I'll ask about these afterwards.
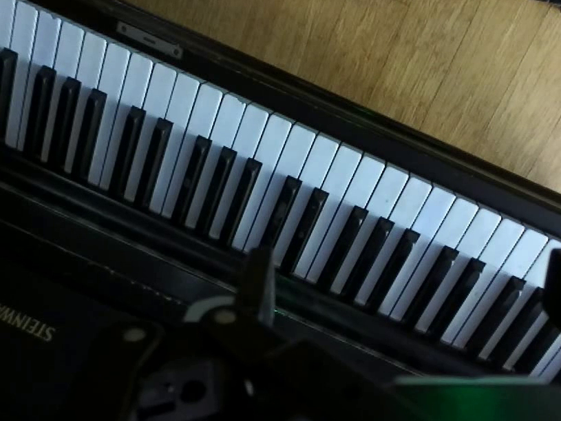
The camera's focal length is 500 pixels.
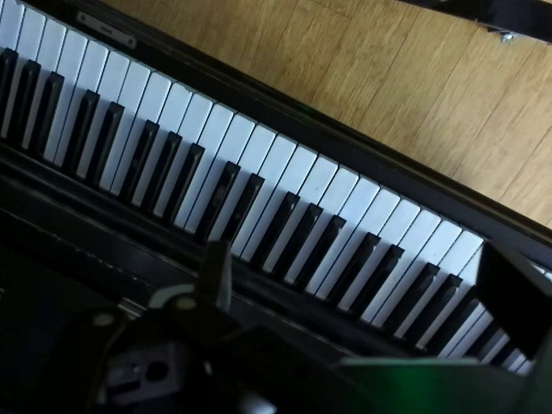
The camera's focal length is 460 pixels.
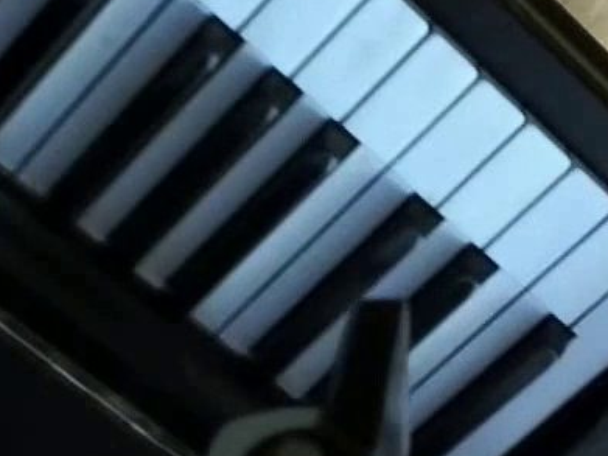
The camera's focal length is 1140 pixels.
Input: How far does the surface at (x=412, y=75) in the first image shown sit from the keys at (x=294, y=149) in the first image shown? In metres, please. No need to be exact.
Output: roughly 0.81 meters
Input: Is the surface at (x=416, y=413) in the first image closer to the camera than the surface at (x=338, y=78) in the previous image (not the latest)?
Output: yep
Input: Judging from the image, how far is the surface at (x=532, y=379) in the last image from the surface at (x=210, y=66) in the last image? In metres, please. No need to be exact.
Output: roughly 0.17 meters
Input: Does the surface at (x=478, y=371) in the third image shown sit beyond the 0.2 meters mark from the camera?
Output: yep
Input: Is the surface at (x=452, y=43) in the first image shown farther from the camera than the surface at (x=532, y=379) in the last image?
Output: yep
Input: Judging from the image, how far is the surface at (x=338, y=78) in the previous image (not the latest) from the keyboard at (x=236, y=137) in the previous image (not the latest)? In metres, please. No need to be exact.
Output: roughly 0.80 meters
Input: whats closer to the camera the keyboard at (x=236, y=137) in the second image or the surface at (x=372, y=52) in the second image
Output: the keyboard at (x=236, y=137) in the second image
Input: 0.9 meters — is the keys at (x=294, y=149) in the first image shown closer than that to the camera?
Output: yep
